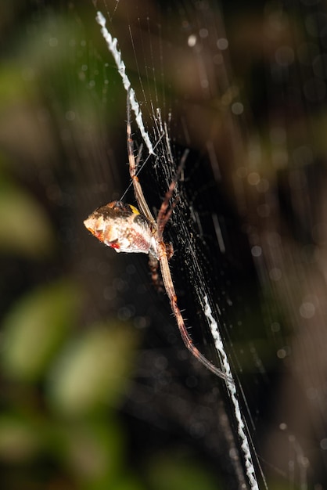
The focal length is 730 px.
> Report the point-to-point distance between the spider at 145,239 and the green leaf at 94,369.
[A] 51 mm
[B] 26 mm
[A]
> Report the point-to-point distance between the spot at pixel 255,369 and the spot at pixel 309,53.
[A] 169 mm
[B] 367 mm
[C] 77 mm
[C]
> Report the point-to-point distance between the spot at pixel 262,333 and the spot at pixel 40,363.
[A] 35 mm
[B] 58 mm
[B]
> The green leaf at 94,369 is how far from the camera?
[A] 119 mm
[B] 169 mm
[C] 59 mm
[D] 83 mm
[B]
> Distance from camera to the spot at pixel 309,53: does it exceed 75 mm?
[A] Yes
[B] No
[A]
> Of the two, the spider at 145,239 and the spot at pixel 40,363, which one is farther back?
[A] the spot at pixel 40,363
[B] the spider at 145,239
[A]
